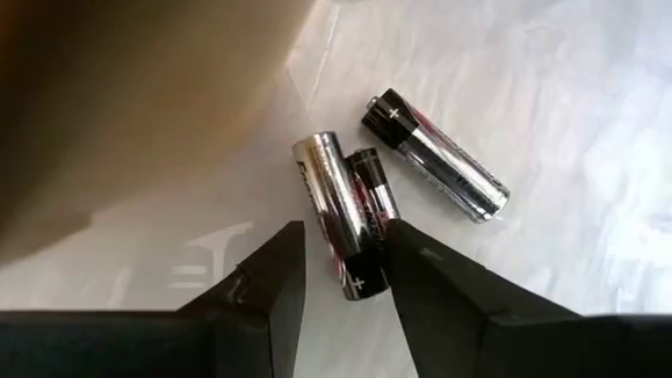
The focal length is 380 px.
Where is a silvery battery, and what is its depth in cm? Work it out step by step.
Location: (397, 123)
Opposite edges: (372, 100), (498, 211)
Size in the image = sqrt((498 - 372)^2 + (211 - 100)^2) = 168 px
Physical size ≈ 5.4 cm
Depth = focal length * physical size / size in the image = 380 * 5.4 / 168 = 12.2 cm
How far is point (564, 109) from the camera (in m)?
0.133
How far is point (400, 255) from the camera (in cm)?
9.1
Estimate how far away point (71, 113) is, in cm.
12.6
